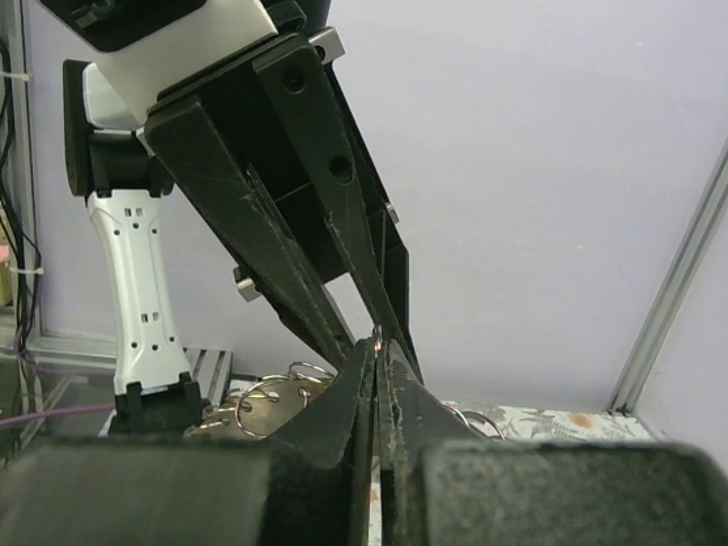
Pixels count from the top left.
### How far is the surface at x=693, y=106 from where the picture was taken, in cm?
Around 75.7 centimetres.

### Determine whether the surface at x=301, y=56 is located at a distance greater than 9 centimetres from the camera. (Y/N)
Y.

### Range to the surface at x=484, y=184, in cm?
Close to 77.4 centimetres.

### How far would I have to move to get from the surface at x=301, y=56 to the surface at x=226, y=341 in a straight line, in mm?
Around 719 millimetres, point to point.

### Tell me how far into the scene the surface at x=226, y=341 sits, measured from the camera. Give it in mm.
830 millimetres, roughly.

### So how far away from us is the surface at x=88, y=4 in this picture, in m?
Roughly 0.143 metres from the viewpoint.

